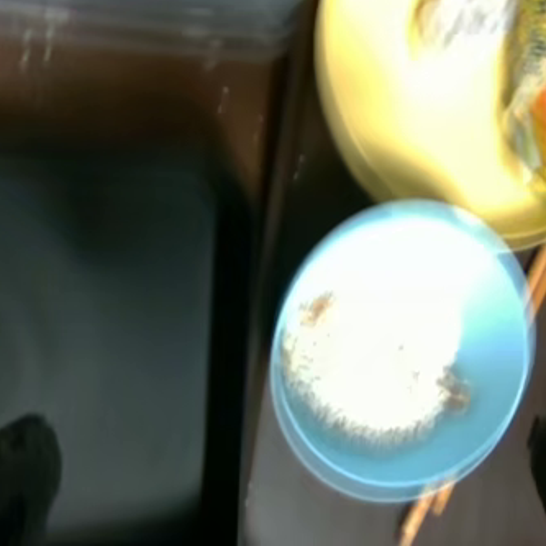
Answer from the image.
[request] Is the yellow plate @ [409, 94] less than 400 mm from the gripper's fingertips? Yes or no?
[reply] Yes.
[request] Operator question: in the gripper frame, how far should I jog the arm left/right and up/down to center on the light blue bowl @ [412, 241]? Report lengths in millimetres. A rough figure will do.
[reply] Right: 55 mm, down: 29 mm.
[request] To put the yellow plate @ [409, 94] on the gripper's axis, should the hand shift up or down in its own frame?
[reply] Up.
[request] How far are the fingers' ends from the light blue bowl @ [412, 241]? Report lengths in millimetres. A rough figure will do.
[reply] 160 mm.
